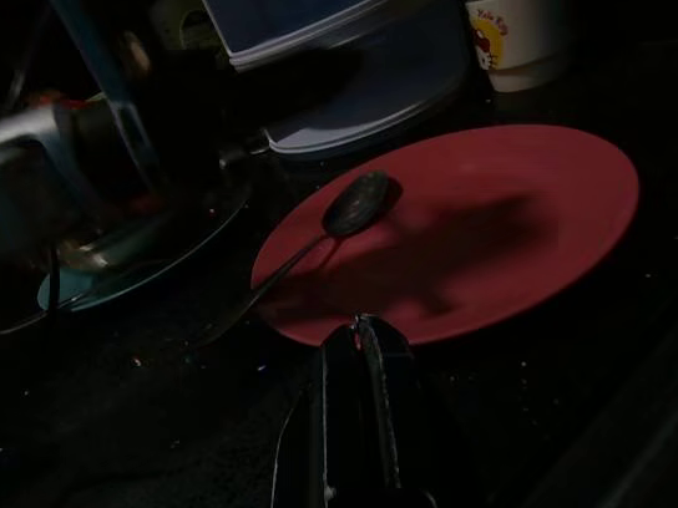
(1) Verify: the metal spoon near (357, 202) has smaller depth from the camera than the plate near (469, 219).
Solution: No
